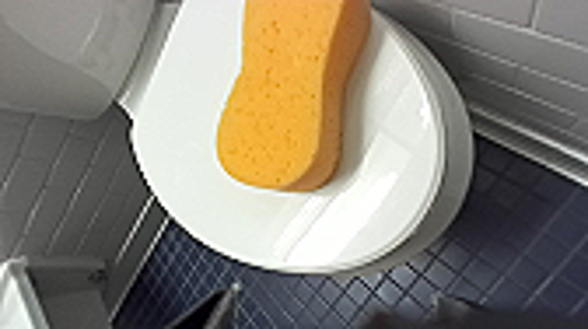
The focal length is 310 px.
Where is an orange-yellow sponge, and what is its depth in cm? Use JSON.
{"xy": [306, 33], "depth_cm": 28.6}
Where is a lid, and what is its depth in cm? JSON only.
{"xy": [320, 232], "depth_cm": 31.7}
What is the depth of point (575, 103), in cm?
36.2
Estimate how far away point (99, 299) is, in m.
1.004
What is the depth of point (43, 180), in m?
0.753
